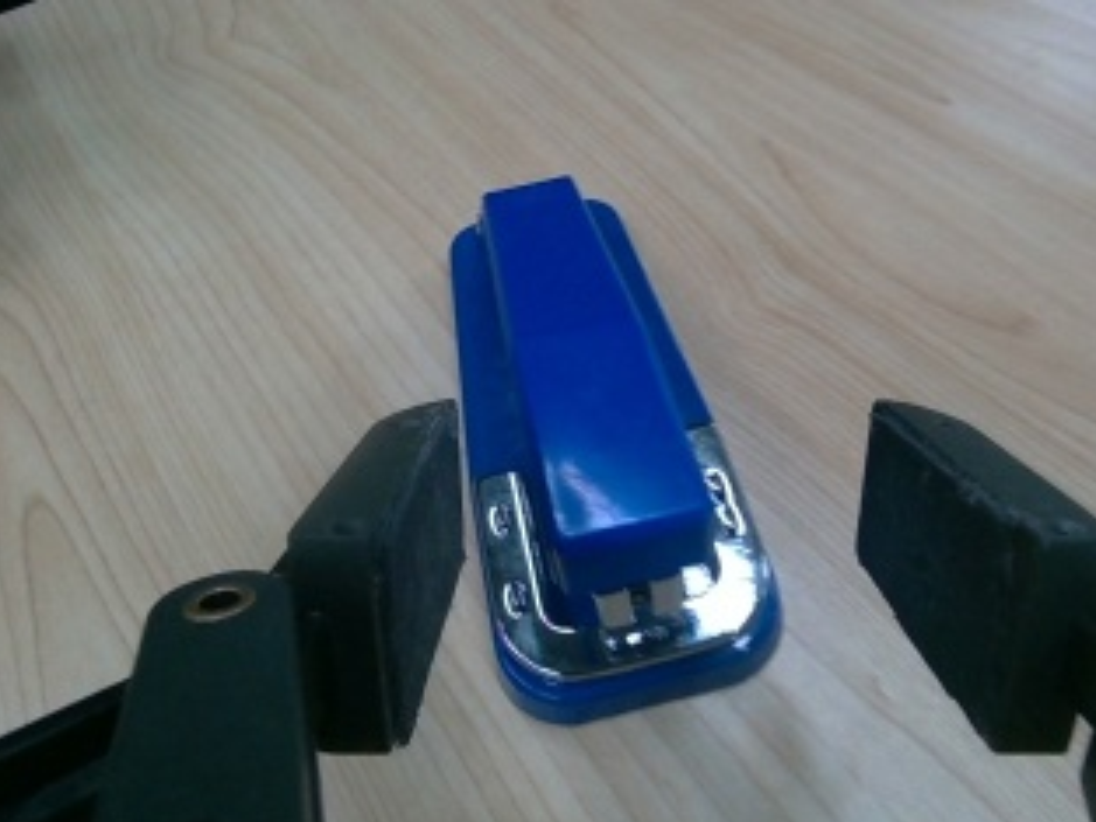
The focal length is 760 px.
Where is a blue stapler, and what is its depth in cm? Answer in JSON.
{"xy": [674, 564], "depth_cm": 10.9}
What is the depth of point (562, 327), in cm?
13.1
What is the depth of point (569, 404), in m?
0.12
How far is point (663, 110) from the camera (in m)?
0.25
